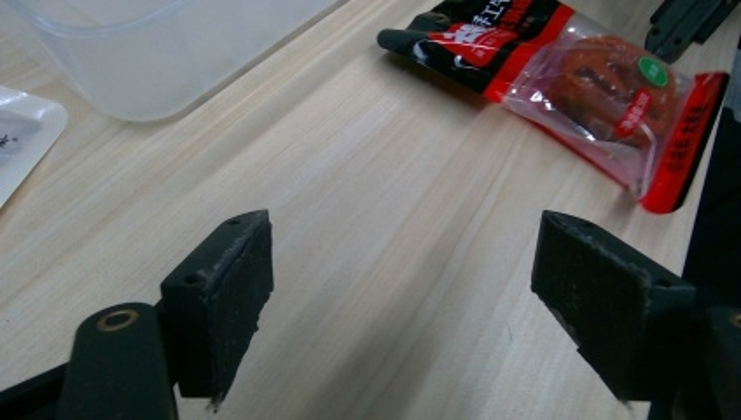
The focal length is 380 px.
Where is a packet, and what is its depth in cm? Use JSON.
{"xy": [628, 112], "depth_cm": 17.1}
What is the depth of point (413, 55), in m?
0.181
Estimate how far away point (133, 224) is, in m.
0.137
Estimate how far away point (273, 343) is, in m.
0.125
